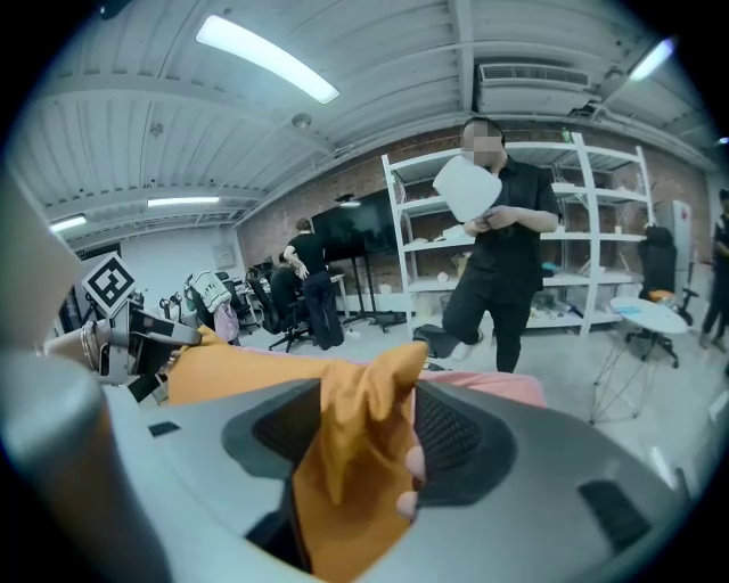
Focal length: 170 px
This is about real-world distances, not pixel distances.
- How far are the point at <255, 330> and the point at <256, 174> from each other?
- 9.6 feet
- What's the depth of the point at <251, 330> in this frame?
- 9.7 feet
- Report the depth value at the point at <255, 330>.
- 9.7 feet
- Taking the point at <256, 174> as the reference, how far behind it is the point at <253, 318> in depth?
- 3.2 feet
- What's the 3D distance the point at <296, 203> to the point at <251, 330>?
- 8.5 feet
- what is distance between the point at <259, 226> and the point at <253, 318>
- 7.1 feet
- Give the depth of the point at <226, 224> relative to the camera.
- 12.5 feet
